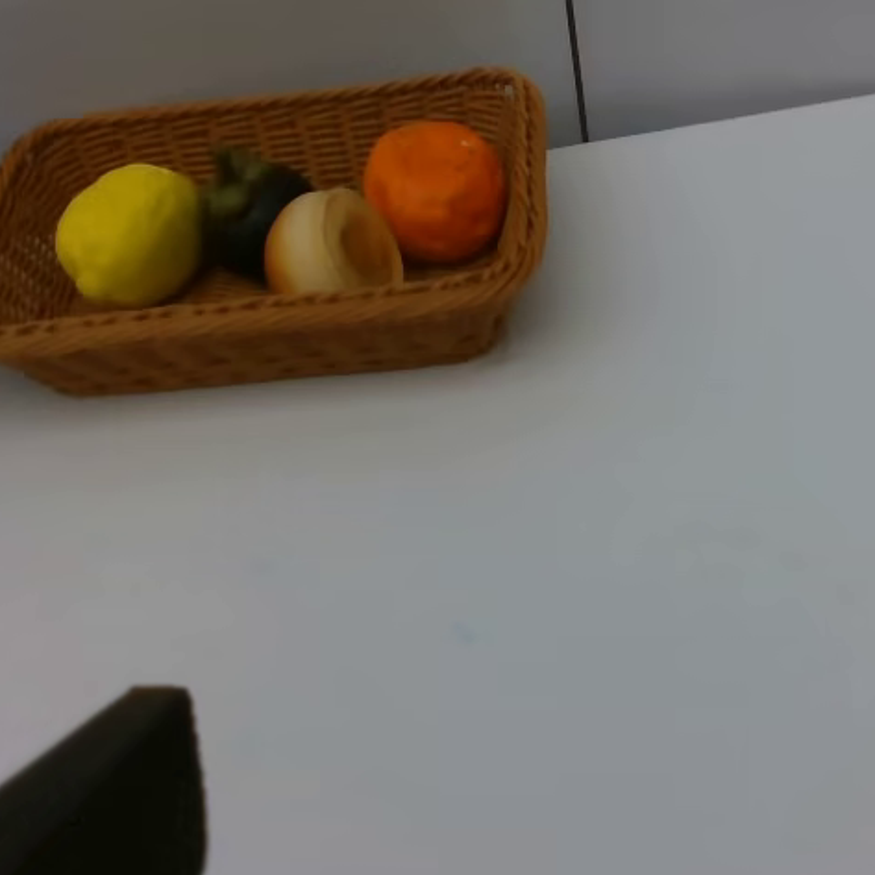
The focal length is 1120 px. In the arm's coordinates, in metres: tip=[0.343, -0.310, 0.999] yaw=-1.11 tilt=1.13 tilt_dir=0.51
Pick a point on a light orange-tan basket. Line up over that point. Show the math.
Light orange-tan basket: pixel (230, 333)
Spot straight below the gripper: below the picture
Gap right in the picture ≈ -0.158 m
Gap up in the picture ≈ 0.313 m
Picture right, in the arm's axes = (cos(yaw), sin(yaw)) = (cos(-1.11), sin(-1.11)) = (0.445, -0.896)
Picture up, in the arm's axes = (-sin(yaw), cos(yaw)) = (0.896, 0.445)
Move = gap right * picture right + gap up * picture up = -0.158 * (0.445, -0.896) + 0.313 * (0.896, 0.445) = (0.210, 0.281) m
Target = tip + move = (0.343, -0.310) + (0.210, 0.281) = (0.553, -0.029) m
Distance to move = sqrt(0.210^2 + 0.281^2) = 0.351 m
Lined up before moving (within 0.02 m)? 0.351 >= 0.02, so no
